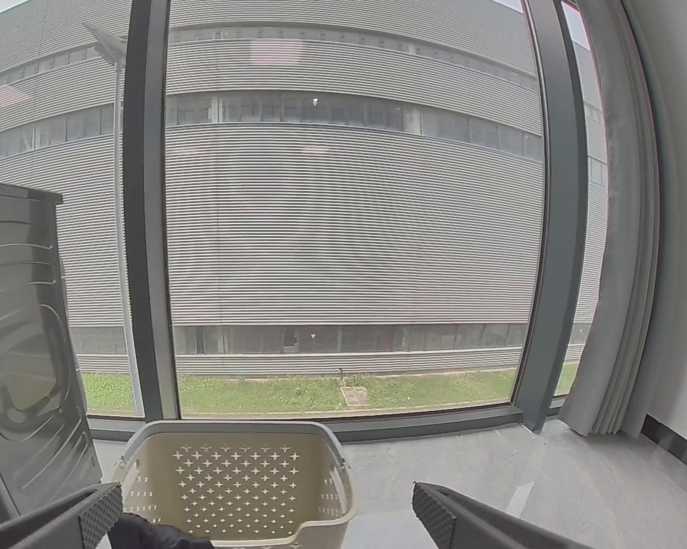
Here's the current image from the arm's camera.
Is it the case that the spot at <79, 92> lies farther from the camera than the laundry basket located at <240, 517>?
(a) Yes
(b) No
a

Which is the more faraway one, the spot at <290, 486> or the spot at <229, 229>?
(a) the spot at <290, 486>
(b) the spot at <229, 229>
b

the spot at <395, 522> or the spot at <169, 150> nearer to camera
(a) the spot at <395, 522>
(b) the spot at <169, 150>
a

